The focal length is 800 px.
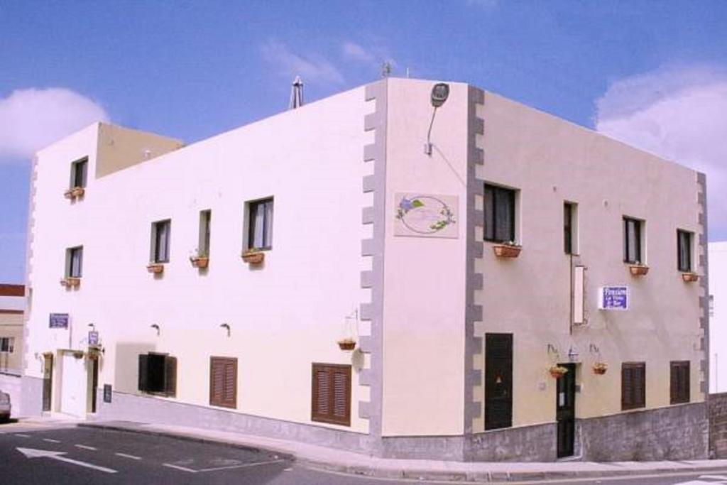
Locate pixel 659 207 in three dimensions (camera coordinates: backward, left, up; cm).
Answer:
(-2011, -744, 88)

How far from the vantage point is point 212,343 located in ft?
59.8

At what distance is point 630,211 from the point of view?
19.0 m

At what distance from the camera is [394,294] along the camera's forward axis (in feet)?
46.3

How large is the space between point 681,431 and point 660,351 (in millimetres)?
2364

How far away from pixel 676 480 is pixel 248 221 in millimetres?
9926

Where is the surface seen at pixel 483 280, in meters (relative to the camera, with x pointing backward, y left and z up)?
(-14.77, -2.23, -0.70)

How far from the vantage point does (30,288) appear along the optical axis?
27906 mm

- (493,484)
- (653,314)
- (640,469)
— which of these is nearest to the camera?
(493,484)

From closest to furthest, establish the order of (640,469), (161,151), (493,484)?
(493,484) < (640,469) < (161,151)

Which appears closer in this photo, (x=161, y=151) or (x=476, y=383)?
(x=476, y=383)

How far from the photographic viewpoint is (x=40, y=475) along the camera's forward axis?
39.8 ft

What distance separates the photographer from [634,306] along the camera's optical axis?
19000mm

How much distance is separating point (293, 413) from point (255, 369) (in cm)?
153

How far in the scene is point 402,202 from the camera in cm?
1431

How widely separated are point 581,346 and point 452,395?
4299 millimetres

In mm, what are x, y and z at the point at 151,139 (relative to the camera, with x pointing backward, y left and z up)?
(-26000, 6899, 3351)

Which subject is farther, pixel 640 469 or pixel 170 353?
pixel 170 353

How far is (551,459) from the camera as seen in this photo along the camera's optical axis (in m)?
16.0

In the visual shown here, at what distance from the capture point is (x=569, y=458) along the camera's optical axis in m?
16.7

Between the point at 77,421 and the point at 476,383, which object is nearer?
the point at 476,383

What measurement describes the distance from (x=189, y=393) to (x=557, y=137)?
10236 mm

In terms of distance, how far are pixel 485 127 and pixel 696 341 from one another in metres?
10.3
